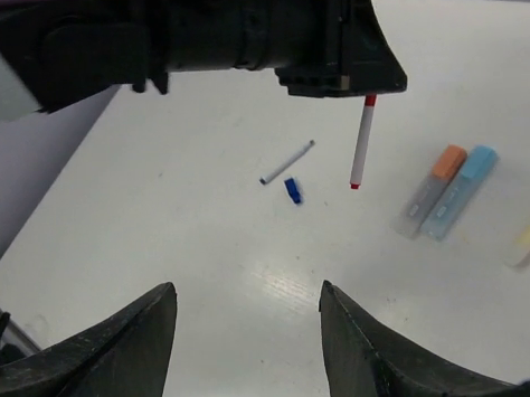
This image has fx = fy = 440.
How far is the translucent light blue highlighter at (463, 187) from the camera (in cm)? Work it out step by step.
True size ≈ 11.7 cm
Edges: (431, 236), (489, 148)
Size in the image = sqrt((489 - 431)^2 + (236 - 148)^2) = 105 px
Distance from the camera = focal length * true size / size in the image = 440 * 11.7 / 105 = 49.0 cm
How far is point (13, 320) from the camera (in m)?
0.685
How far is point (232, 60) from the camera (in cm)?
28.5
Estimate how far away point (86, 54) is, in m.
0.237
